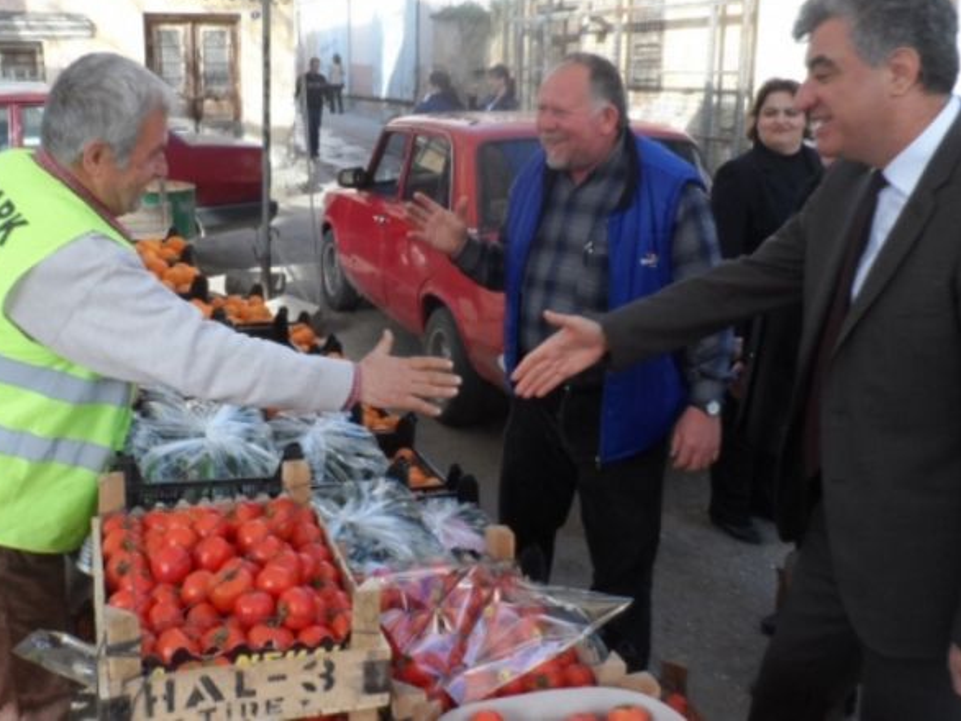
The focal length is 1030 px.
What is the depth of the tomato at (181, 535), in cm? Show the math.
Edge pixels: (165, 530), (198, 539)
Real span ≈ 7.2 cm
Span in the image = √((198 − 165)² + (539 − 530)²) = 34 px
Distance from the camera = focal length × real span ÷ span in the image = 1030 × 7.2 ÷ 34 = 218.1 cm
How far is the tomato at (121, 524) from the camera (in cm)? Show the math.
Edge pixels: (101, 528), (139, 522)
Real span ≈ 8.4 cm
Span in the image = √((139 − 101)² + (528 − 522)²) = 38 px
Distance from the camera = focal length × real span ÷ span in the image = 1030 × 8.4 ÷ 38 = 227.7 cm
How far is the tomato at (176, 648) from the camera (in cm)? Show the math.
Edge pixels: (154, 648), (197, 648)
Real span ≈ 7.5 cm
Span in the image = 197 − 154 = 43 px
Distance from the camera = focal length × real span ÷ span in the image = 1030 × 7.5 ÷ 43 = 179.7 cm
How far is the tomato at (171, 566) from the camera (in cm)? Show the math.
Edge pixels: (149, 563), (192, 563)
Real span ≈ 8.7 cm
Span in the image = 192 − 149 = 43 px
Distance from the camera = focal length × real span ÷ span in the image = 1030 × 8.7 ÷ 43 = 208.4 cm
